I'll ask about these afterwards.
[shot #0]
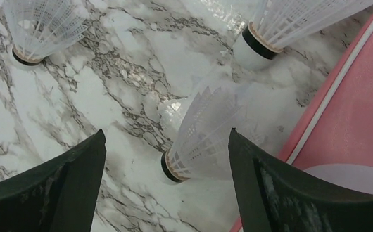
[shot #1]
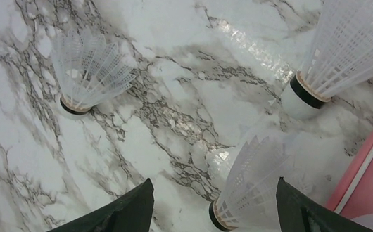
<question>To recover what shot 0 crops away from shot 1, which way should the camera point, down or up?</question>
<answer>up</answer>
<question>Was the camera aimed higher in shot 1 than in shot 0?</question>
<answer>yes</answer>
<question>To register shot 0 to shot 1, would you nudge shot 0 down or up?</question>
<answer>down</answer>
